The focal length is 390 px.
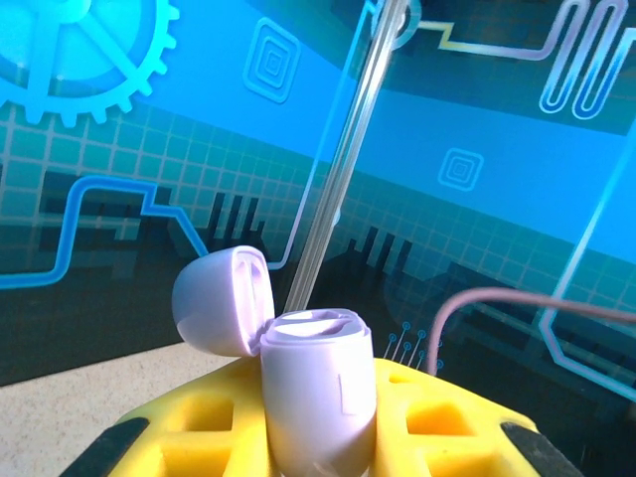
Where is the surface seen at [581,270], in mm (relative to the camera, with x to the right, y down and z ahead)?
(451, 56, 654)

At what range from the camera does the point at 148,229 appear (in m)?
0.591

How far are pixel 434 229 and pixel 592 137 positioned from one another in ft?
1.015

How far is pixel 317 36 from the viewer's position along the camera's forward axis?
721 mm

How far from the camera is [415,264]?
81.9 cm

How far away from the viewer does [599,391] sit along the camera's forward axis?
0.637 m

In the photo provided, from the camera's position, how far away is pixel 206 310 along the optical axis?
2.87 inches

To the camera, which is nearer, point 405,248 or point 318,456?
point 318,456

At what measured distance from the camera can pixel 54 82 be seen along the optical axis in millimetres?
432

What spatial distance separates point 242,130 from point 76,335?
41.0 centimetres

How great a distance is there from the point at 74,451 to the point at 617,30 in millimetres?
989

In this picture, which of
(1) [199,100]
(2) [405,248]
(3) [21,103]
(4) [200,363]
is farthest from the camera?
(2) [405,248]

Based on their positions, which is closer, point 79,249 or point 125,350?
point 79,249

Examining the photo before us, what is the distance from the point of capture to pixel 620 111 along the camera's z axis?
0.626 metres

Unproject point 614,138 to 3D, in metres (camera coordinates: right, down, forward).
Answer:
(0.489, -0.164, 0.630)

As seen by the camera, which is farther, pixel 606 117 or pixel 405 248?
pixel 405 248

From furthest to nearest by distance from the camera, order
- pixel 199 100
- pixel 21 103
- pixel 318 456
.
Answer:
1. pixel 199 100
2. pixel 21 103
3. pixel 318 456

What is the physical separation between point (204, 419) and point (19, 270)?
0.531 m

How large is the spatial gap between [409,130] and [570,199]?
0.334m

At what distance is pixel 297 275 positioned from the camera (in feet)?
3.127

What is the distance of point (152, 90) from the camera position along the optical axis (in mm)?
521

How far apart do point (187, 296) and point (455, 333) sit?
77.8 centimetres

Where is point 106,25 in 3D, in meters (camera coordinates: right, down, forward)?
(-0.249, -0.251, 0.452)
